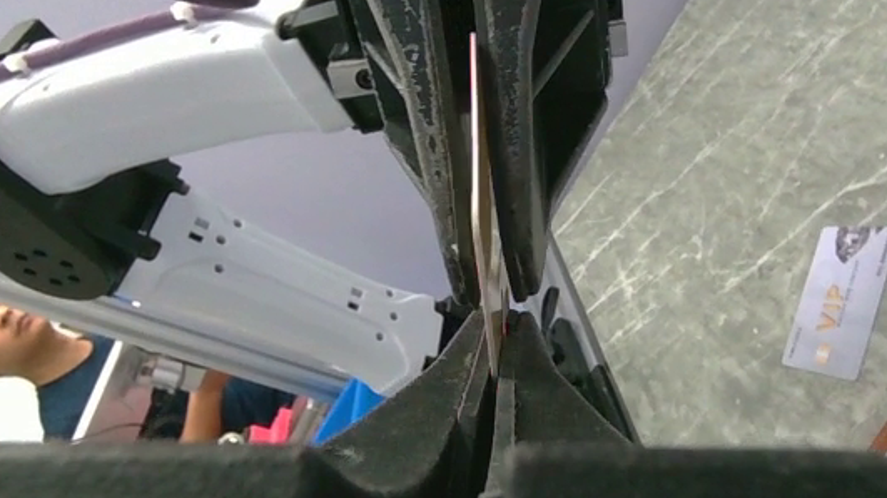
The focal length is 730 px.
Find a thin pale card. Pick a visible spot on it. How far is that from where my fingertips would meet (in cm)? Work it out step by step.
Where the fingertips would meet: at (504, 323), depth ≈ 14.9 cm
Thin pale card: at (846, 281), depth ≈ 40.0 cm
Forward = object depth - fingertip depth = 40.0 - 14.9 = 25.1 cm
Right of the fingertips ≈ 17.9 cm
Down from the fingertips ≈ 0.9 cm
Total distance = √(forward² + right² + down²) = √(25.1² + 17.9² + 0.9²) = 30.8 cm
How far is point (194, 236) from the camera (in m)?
0.424
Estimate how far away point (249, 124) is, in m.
0.320
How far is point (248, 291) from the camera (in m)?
0.440
